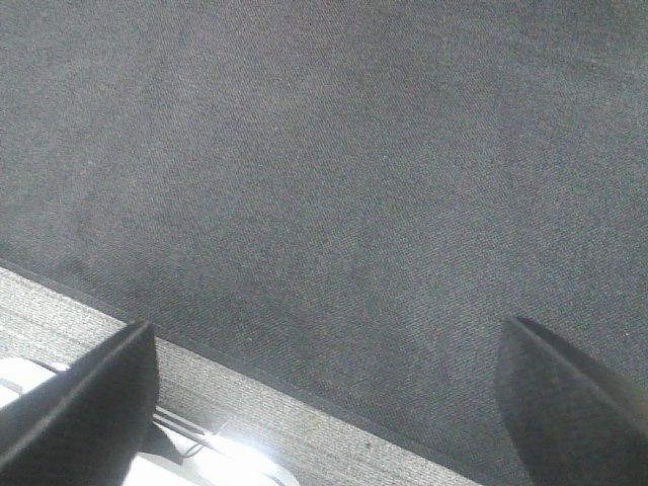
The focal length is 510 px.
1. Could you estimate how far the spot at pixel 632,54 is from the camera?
~0.377 m
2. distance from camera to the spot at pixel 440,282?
~0.332 m
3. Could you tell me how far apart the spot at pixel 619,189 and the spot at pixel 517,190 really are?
~0.066 m
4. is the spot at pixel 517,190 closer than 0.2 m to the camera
no
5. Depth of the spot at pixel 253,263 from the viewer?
~0.343 m
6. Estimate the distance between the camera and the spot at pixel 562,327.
~0.319 m
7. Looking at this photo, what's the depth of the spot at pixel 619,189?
~0.345 m
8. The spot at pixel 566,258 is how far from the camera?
~0.333 m
